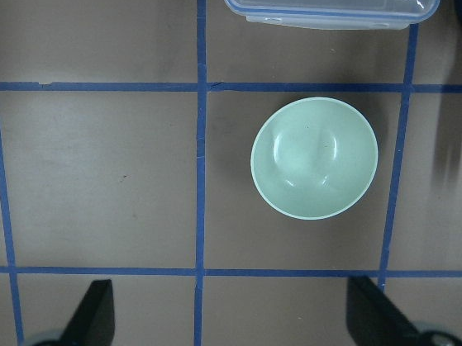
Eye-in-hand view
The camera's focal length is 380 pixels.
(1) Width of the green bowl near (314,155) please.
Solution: About 5.2 in.
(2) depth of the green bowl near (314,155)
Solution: About 18.0 in.
